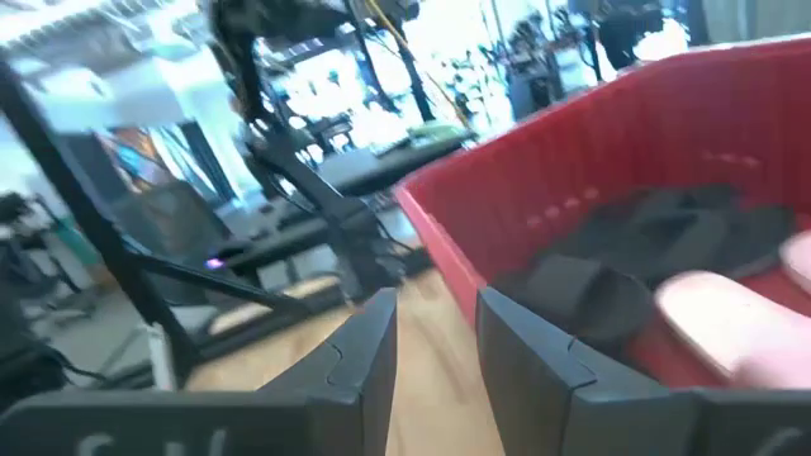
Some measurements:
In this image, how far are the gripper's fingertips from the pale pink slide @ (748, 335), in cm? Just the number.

35.9

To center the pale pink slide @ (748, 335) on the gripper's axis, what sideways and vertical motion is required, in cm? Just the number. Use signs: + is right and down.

27.2, 14.1

